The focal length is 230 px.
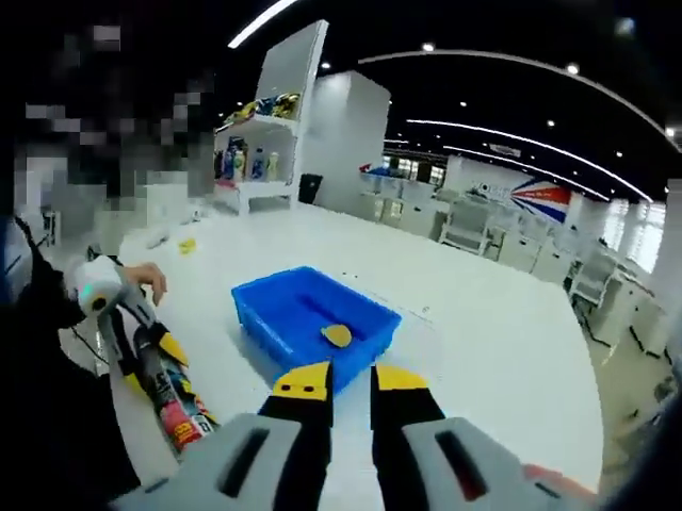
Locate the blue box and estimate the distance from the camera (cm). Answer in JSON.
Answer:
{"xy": [309, 316], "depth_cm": 41.3}

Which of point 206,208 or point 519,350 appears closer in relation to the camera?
point 519,350

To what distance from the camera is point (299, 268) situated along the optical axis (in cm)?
43.7

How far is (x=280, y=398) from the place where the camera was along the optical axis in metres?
0.069

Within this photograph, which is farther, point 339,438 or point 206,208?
point 206,208

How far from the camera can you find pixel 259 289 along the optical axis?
37.2cm

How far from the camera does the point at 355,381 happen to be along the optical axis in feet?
0.948

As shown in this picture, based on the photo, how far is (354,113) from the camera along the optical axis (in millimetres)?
2669

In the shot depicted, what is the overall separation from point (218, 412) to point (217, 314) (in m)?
0.217

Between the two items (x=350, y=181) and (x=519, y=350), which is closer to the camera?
(x=519, y=350)

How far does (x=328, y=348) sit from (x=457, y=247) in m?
2.158

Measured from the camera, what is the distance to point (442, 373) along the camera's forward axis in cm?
30.8

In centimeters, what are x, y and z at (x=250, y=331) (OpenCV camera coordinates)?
(-16.7, 12.4, 33.1)

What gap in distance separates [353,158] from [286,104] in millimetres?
1978

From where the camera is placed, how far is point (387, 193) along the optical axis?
8.803 feet

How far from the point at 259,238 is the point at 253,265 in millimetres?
229

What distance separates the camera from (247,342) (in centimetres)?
32.8

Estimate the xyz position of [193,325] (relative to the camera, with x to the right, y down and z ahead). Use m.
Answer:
(-0.295, 0.128, 0.328)
